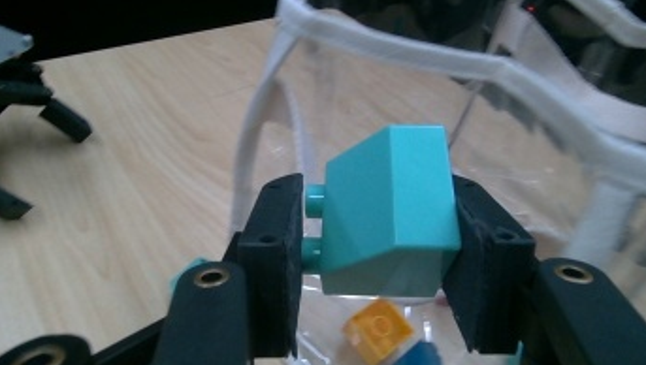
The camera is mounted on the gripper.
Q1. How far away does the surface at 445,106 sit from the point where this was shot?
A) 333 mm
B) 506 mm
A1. B)

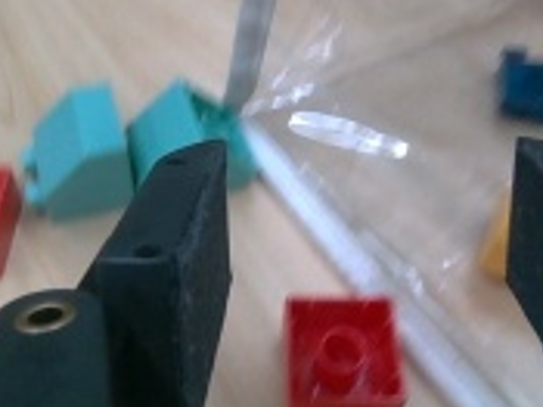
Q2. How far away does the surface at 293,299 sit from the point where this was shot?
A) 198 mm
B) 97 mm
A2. A)

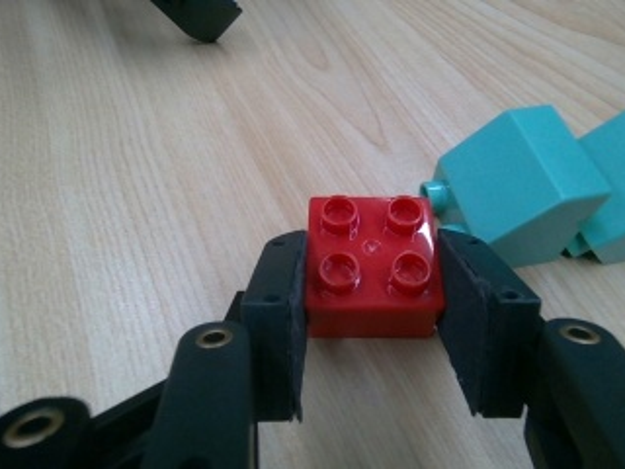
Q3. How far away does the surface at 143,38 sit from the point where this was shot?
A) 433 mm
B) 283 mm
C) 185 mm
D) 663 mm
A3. C)

